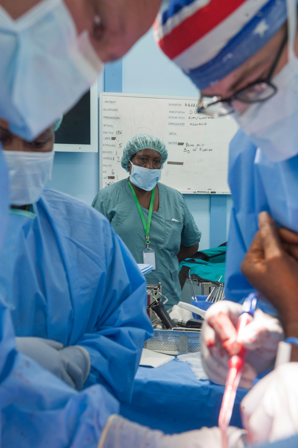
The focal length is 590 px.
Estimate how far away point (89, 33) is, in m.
0.69
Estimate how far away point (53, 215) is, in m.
0.90
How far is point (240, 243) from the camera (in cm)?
88.6
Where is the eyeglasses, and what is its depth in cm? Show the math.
Pixel: (243, 94)
Edge pixels: (198, 113), (287, 39)
Size in pixels = √((287 - 198)² + (113 - 39)²) = 116 px
True size ≈ 15.0 cm
Depth = focal length · true size / size in pixels = 590 · 15.0 / 116 = 76.3 cm
